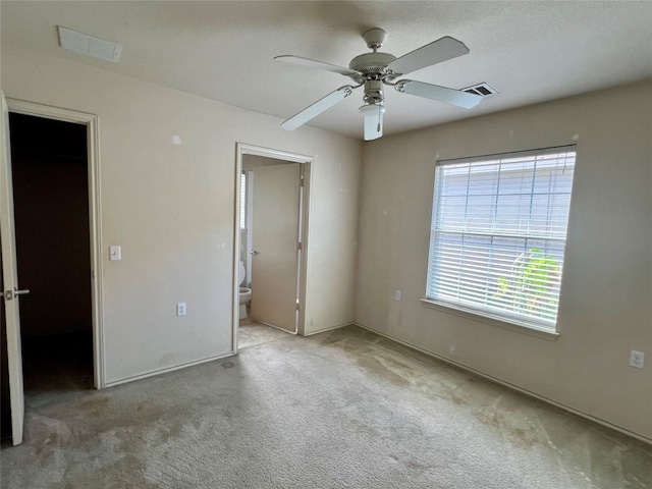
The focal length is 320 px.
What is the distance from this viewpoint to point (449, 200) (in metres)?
3.23

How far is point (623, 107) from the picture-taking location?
220 centimetres

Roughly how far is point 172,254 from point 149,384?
3.49 ft

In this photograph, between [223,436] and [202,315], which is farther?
[202,315]

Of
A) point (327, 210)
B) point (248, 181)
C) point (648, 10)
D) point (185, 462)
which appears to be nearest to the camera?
point (648, 10)

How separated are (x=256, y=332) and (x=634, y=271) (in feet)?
11.4

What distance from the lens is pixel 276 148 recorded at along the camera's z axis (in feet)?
10.8

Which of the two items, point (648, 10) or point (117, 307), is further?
point (117, 307)

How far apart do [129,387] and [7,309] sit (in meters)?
1.08

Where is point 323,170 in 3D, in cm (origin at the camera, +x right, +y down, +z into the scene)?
(-3, -86, 371)

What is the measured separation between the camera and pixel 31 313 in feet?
11.3

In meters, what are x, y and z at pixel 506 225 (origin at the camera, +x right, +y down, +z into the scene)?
(1.58, -0.16, 2.80)

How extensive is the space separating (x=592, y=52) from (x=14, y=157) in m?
4.85

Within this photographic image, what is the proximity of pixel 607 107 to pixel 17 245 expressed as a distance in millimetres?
5379

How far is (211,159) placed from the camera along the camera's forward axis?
288cm

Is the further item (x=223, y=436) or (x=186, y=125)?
(x=186, y=125)

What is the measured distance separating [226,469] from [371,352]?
75.4 inches

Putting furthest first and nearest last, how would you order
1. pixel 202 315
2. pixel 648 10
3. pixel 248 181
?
pixel 248 181 > pixel 202 315 > pixel 648 10

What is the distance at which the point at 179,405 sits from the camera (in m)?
2.32

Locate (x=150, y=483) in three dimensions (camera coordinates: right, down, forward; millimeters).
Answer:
(-903, 1228, 1647)

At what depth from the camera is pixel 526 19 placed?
1560mm

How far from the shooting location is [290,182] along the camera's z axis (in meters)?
3.82

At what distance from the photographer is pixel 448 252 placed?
325 centimetres
